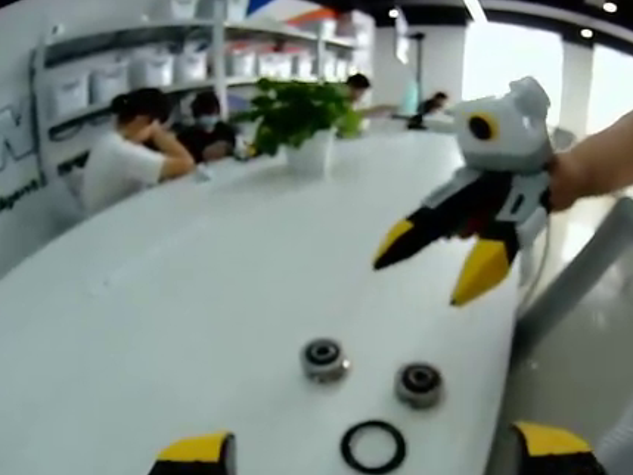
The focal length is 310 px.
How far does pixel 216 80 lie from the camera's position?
86.55 inches

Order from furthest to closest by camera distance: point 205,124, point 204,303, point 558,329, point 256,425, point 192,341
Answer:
point 205,124
point 204,303
point 192,341
point 558,329
point 256,425

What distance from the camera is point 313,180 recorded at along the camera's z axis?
855 mm

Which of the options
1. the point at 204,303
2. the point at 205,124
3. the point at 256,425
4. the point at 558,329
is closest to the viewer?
the point at 256,425

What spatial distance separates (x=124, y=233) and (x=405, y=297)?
26.81 inches

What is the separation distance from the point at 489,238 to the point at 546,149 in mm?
98

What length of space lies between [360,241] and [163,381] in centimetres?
35.5

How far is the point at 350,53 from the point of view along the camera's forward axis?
405.9 cm

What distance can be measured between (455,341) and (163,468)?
0.942ft

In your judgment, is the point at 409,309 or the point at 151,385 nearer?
the point at 151,385

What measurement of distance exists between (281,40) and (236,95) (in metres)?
0.987

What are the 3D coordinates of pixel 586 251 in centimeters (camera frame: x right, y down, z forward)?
(27.0, 0.2, 23.1)

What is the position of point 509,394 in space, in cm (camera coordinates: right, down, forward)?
(19.5, 15.6, 24.5)

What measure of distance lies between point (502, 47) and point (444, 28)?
104.9 cm

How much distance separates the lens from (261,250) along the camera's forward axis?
50.4 centimetres

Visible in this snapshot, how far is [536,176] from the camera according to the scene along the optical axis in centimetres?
19.8

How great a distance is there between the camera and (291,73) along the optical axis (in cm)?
313.0

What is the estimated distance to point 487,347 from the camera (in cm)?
26.6

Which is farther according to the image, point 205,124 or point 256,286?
point 205,124

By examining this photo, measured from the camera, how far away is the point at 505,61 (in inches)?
155.79

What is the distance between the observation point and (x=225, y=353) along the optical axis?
0.990 ft

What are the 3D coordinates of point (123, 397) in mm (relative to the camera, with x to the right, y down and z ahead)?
(-211, 151, 251)
